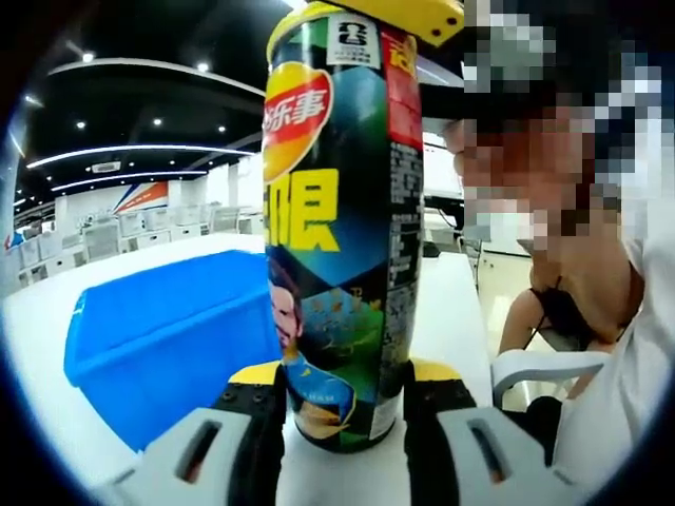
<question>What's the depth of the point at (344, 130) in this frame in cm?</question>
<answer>5.4 centimeters</answer>
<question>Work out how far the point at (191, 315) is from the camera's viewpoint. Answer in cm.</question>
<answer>21.9 centimeters</answer>
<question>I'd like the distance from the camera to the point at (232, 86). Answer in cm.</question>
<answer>222.4 centimeters</answer>
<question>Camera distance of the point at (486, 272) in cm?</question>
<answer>266.7 centimeters</answer>
